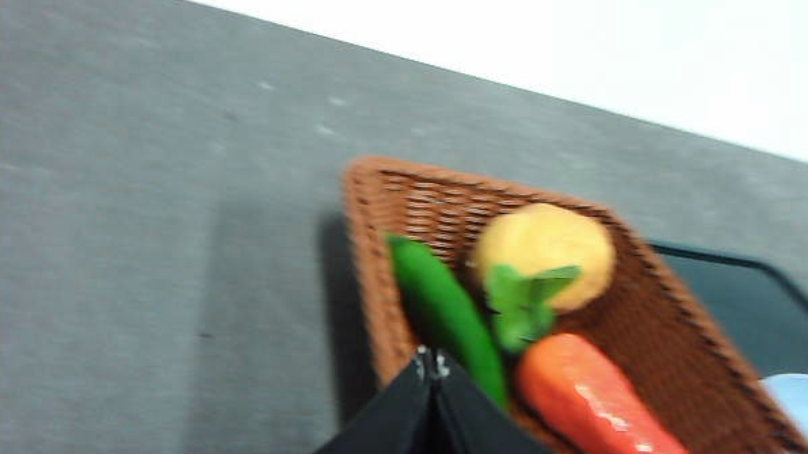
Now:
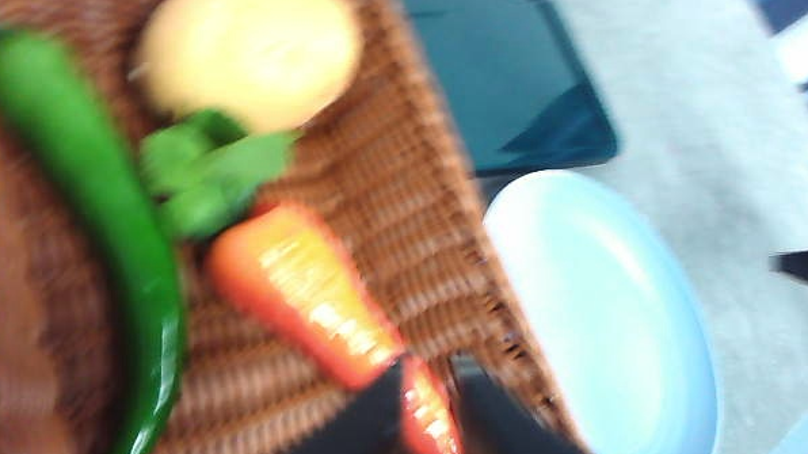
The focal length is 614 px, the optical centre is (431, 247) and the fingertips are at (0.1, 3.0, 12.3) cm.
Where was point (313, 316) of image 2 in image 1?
[602, 411]
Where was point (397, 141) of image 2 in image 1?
[656, 314]
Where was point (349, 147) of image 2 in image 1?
[614, 329]
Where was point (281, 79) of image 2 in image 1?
[565, 256]
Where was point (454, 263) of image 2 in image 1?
[723, 393]
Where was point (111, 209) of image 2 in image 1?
[458, 322]
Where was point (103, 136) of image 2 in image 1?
[454, 285]
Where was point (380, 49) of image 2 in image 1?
[631, 256]
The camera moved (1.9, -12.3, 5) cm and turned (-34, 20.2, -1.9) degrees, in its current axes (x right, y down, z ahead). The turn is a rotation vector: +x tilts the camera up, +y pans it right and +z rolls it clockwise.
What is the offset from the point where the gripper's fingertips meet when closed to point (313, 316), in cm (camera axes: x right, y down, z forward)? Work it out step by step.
Same point in image 1: (602, 411)
Lens distortion: small
With the camera's turn undone = (602, 411) rotated by (34, -20.2, 1.9) degrees = (377, 34)
Shift in y = 34 - 316 = -282 px
Pixels from centre = 34 - 247 = -213 px
Depth = (focal length × move down - pixels from centre × move ahead) / shift = (614 × (-12.3) - (-213) × 5) / (-282) = (-7552.2 - (-1065)) / (-282) = -6487.2 / (-282) = 23.0 cm
Right of the camera = (x - centre x) × depth / focal length = (313 - 431) × 23.0 / 614 = -4.4 cm
Down from the camera = (y - centre y) × depth / focal length = (316 - 247) × 23.0 / 614 = 2.6 cm
From the fingertips = (right, down, depth) - fingertips = (-4.4, 2.6, 23.0) - (0.1, 3.0, 12.3) = (-4.5, -0.4, 10.7) cm
Between the fingers? no
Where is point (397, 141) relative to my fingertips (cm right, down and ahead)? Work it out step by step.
Same point in image 1: (656, 314)
Lens distortion: small
With the camera's turn undone = (656, 314) rotated by (34, -20.2, 1.9) degrees = (440, -67)
Shift in y = -67 - 141 = -208 px
Pixels from centre = -67 - 247 = -314 px
Depth = (focal length × move down - pixels from centre × move ahead) / shift = (614 × (-12.3) - (-314) × 5) / (-208) = (-7552.2 - (-1570)) / (-208) = -5982.2 / (-208) = 28.8 cm
Right of the camera = (x - centre x) × depth / focal length = (397 - 431) × 28.8 / 614 = -1.6 cm
Down from the camera = (y - centre y) × depth / focal length = (141 - 247) × 28.8 / 614 = -5.0 cm
From the fingertips = (right, down, depth) - fingertips = (-1.6, -5.0, 28.8) - (0.1, 3.0, 12.3) = (-1.7, -8.0, 16.5) cm
Between the fingers? no
